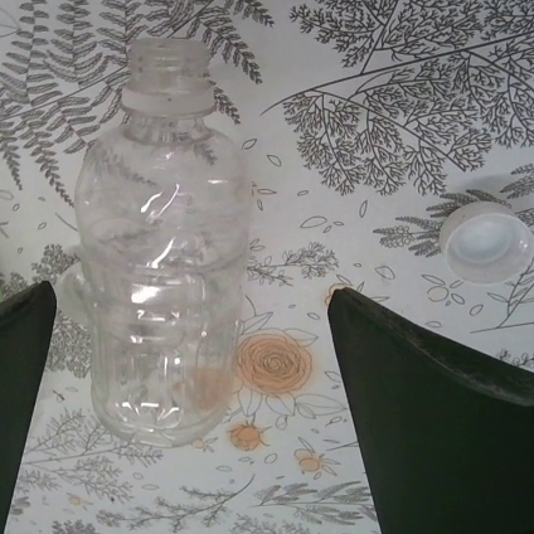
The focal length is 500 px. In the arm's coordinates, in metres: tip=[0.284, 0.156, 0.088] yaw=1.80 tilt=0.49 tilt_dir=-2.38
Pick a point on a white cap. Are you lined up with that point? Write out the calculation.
White cap: pixel (485, 242)
Going straight down, the gripper lands at: (237, 201)
Offset right in the image ~ 0.097 m
Offset up in the image ~ -0.002 m
Image right, in the arm's axes = (cos(yaw), sin(yaw)) = (cos(1.80), sin(1.80)) = (-0.227, 0.974)
Image up, in the arm's axes = (-sin(yaw), cos(yaw)) = (-0.974, -0.227)
Move = offset right * image right + offset up * image up = 0.097 * (-0.227, 0.974) + (-0.002) * (-0.974, -0.227) = (-0.020, 0.095) m
Goal = tip + move = (0.284, 0.156) + (-0.020, 0.095) = (0.264, 0.251) m
Distance to move = sqrt((-0.020)**2 + 0.095**2) = 0.097 m
Lined up (within 0.02 m)? 0.097 >= 0.02, so no
